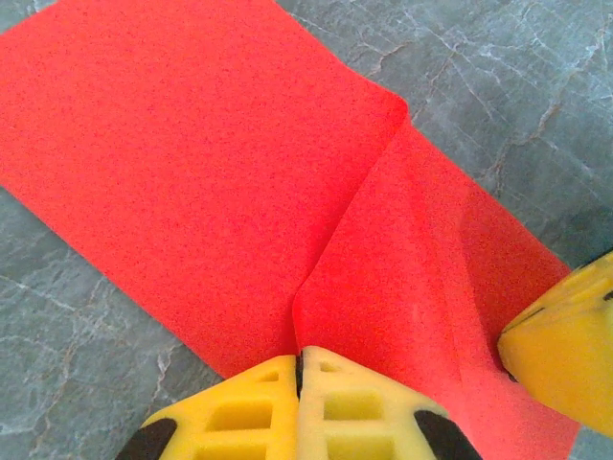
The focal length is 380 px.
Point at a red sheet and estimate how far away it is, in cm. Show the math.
Location: (190, 141)
Opposite edges: (194, 350), (405, 104)
Size in the image = sqrt((405 - 194)**2 + (350 - 104)**2) = 324 px
Physical size ~ 9.9 cm
Depth = focal length * physical size / size in the image = 380 * 9.9 / 324 = 11.6 cm
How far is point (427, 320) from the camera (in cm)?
10.7
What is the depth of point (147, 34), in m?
0.11
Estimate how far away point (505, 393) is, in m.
0.11
